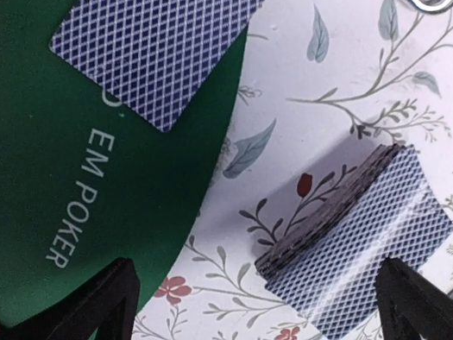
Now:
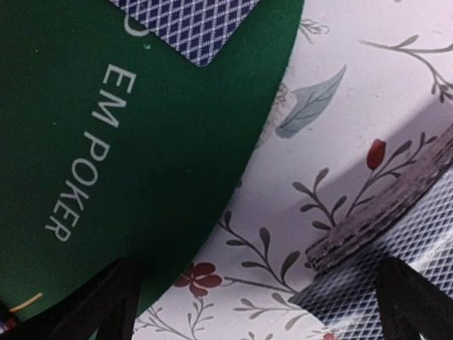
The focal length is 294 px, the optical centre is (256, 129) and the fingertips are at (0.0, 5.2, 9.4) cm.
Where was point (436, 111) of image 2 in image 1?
[355, 147]
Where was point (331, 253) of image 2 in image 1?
[273, 264]
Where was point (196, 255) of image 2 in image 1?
[169, 271]
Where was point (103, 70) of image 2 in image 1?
[88, 133]
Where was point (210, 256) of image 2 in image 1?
[180, 271]
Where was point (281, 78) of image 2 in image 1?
[225, 135]
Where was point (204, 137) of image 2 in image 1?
[169, 182]
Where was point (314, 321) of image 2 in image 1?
[271, 318]
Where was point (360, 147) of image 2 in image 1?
[290, 180]
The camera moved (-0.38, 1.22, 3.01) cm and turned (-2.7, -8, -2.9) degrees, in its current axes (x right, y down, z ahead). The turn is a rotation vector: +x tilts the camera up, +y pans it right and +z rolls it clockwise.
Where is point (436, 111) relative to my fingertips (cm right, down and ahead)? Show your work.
Same point in image 1: (355, 147)
Lens distortion: too large to triangulate
Depth by eye: about 10.0 cm
Right of the camera: about 7.0 cm
Down from the camera: about -0.7 cm
From the fingertips = (right, down, depth) - fingertips = (7.0, -0.7, 10.0) - (0.0, 5.2, 9.4) = (7.0, -5.9, 0.6) cm
Is that point where the fingertips would close? no
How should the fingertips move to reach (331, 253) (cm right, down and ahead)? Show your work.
Same point in image 1: (273, 264)
Lens distortion: too large to triangulate
Depth by eye: about 8.8 cm
Right of the camera: about 2.5 cm
Down from the camera: about 4.1 cm
From the fingertips = (right, down, depth) - fingertips = (2.5, 4.1, 8.8) - (0.0, 5.2, 9.4) = (2.5, -1.1, -0.6) cm
Is that point where the fingertips would close? maybe
